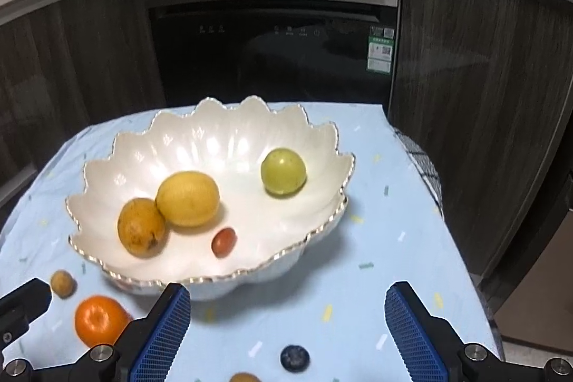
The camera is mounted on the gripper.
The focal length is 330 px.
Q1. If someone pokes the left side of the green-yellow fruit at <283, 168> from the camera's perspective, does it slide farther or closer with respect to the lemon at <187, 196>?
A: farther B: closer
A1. A

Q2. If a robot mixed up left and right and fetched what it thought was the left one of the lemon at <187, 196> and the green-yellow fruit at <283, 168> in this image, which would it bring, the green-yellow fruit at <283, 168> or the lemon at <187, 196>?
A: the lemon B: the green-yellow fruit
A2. B

